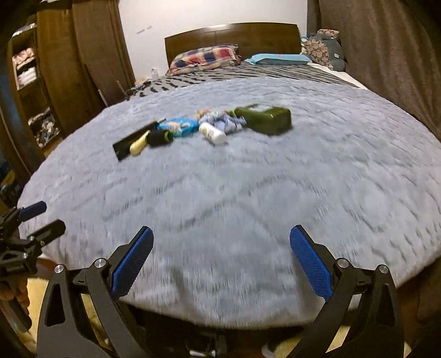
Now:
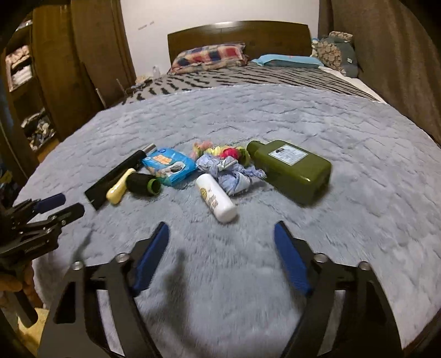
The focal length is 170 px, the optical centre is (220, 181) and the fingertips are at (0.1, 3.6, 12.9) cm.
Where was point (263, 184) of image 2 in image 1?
[245, 129]
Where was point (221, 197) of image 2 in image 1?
[216, 130]
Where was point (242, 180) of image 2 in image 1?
[229, 123]
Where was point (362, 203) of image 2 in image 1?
[320, 135]
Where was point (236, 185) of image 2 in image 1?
[225, 126]
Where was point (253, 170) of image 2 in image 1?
[237, 119]
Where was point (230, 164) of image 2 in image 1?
[222, 115]
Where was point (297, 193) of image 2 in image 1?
[267, 129]
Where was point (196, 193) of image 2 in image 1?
[199, 136]
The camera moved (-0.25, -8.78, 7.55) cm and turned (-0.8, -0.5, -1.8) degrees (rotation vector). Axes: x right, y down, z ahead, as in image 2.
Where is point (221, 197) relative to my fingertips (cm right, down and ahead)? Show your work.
Same point in image 1: (216, 130)
Lens distortion: small
Corrected for the turn = (216, 130) rotated by (0.8, 0.5, 1.8) degrees = (219, 127)
Disparity in y = 127 − 197 = -70 px
Pixels from centre = 127 − 181 = -54 px
Depth = (focal length × move down − pixels from centre × move ahead) / disparity = (170 × (-8.78) − (-54) × 7.55) / (-70) = (-1492.6 − (-407.7)) / (-70) = -1084.9 / (-70) = 15.5 cm
Right of the camera = (x − centre x) × depth / focal length = (221 − 220) × 15.5 / 170 = 0.1 cm
Down from the camera = (y − centre y) × depth / focal length = (197 − 181) × 15.5 / 170 = 1.5 cm
Offset = (right, down, depth) − fingertips = (0.1, 1.5, 15.5) − (0.1, 3.6, 12.9) = (0.0, -2.1, 2.6) cm
Would closing now pinch that exact spot? no
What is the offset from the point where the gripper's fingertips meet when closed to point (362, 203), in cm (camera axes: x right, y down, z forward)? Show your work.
Same point in image 1: (320, 135)
Lens distortion: too large to triangulate
Depth by eye ≈ 13.1 cm
Right of the camera ≈ 15.0 cm
Down from the camera ≈ 2.4 cm
Offset = (right, down, depth) − fingertips = (15.0, 2.4, 13.1) − (0.1, 3.6, 12.9) = (14.9, -1.2, 0.2) cm
Would closing now pinch that exact spot? no
